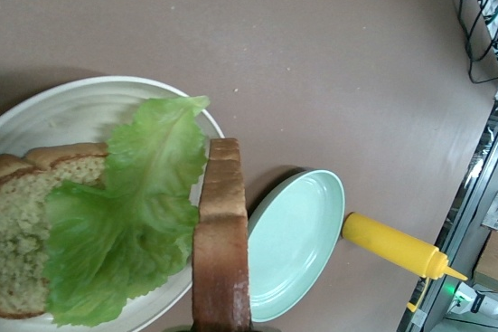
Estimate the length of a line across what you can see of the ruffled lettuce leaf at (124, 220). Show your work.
True span ≈ 12.2 cm
Opposite edges: (121, 310), (128, 124)
Span in the image = √((128 − 121)² + (310 − 124)²) = 186 px
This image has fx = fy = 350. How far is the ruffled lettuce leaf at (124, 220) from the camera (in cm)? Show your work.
Depth = focal length × true span ÷ span in the image = 350 × 12.2 ÷ 186 = 23.0 cm
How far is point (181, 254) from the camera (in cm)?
22.4
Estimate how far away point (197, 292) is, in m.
0.116
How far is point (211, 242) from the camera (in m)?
0.120
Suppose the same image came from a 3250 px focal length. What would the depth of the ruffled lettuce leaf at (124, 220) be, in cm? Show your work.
Depth = focal length × true span ÷ span in the image = 3250 × 12.2 ÷ 186 = 213.2 cm
